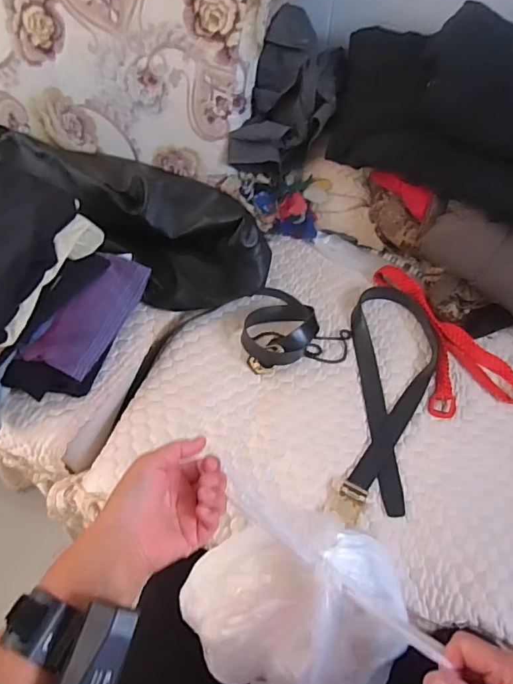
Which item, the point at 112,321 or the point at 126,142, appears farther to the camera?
the point at 126,142

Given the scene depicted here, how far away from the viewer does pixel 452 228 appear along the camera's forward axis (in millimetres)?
778

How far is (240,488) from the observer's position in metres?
0.701

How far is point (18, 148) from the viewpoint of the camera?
0.989 meters

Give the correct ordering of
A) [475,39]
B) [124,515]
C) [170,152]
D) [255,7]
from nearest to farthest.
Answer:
[124,515], [475,39], [255,7], [170,152]

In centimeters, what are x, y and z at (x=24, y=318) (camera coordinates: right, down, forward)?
(-32.1, -3.3, 68.9)

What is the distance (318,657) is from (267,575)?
0.074m

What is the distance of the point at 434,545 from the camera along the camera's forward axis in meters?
0.652

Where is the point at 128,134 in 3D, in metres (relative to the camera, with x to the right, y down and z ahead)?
(-0.245, -0.399, 0.947)

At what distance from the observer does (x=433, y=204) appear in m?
0.802

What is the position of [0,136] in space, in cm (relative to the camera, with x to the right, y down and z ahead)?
(-50.7, -40.8, 98.9)

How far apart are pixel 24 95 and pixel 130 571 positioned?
96.8cm

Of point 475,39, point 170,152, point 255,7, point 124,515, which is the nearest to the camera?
point 124,515

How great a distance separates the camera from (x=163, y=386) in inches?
30.87

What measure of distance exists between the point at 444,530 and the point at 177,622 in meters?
0.372

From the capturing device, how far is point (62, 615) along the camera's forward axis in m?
0.317

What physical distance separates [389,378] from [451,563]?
0.956ft

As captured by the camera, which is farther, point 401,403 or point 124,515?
point 401,403

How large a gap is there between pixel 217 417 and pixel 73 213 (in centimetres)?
37.1

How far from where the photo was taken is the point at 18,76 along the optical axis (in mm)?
952

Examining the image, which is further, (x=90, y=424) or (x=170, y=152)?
(x=170, y=152)

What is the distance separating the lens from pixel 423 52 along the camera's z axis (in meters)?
0.750

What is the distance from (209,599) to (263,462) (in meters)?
0.283
